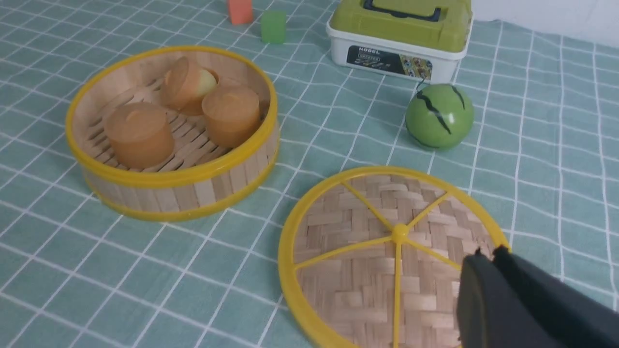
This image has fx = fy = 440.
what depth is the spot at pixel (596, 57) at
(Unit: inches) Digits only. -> 25.5
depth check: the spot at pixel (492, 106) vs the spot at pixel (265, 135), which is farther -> spot at pixel (492, 106)
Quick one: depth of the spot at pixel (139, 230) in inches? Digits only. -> 17.5
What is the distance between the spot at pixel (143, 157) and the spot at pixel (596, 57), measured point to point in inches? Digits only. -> 25.4
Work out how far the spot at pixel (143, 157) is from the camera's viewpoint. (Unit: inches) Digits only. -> 18.1
